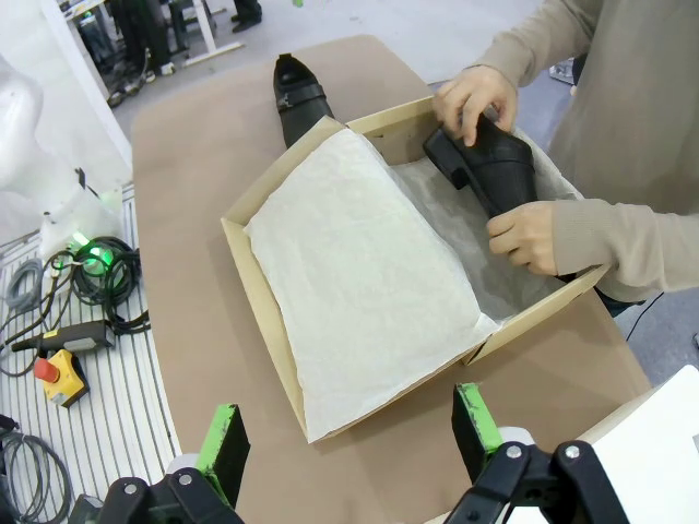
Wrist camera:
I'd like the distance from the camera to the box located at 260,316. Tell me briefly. 47.0 cm, roughly.
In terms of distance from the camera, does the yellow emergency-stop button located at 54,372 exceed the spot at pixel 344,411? yep
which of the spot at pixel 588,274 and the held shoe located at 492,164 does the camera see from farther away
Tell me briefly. The held shoe located at 492,164 is farther.
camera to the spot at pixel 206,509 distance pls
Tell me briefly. Depth: 7.8 cm.
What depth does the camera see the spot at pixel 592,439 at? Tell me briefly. 30.1 cm, roughly.
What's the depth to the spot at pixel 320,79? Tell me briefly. Around 75.8 cm.
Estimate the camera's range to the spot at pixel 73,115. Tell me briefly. Estimated at 126.4 cm.
